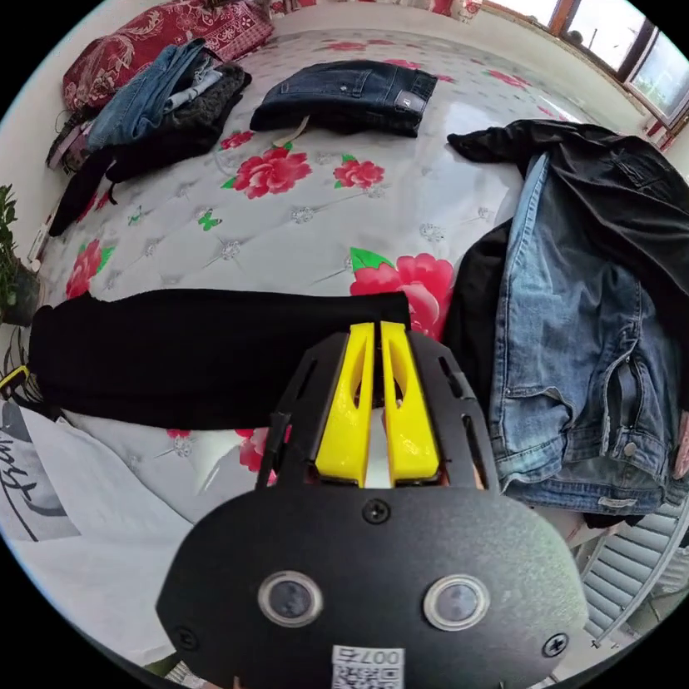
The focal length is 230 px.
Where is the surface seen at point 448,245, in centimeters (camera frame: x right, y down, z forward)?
(14.9, -14.2, 29.5)

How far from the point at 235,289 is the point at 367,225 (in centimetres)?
20.8

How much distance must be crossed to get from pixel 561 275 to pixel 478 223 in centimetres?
16.2

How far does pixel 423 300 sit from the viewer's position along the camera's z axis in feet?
0.92

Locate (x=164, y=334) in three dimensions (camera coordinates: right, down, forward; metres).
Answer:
(-0.265, -0.010, 0.286)

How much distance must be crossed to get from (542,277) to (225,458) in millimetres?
509

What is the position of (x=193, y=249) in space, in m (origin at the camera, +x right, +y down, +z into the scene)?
(-0.255, -0.152, 0.324)

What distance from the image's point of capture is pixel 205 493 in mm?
250

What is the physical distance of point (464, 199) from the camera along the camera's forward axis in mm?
310

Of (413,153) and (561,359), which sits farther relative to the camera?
(413,153)

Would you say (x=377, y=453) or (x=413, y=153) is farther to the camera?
(x=413, y=153)

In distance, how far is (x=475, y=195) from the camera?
1.020 ft

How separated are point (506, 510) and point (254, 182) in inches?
19.34

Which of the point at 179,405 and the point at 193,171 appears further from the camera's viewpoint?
the point at 193,171

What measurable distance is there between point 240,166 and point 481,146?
48.3 centimetres

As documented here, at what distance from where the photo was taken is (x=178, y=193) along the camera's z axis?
1.169 feet

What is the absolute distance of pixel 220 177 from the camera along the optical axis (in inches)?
13.89

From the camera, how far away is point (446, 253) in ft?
0.96

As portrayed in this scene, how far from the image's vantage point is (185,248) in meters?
0.33

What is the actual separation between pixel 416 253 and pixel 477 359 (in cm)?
16.4

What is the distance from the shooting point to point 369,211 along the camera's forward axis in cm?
31.3
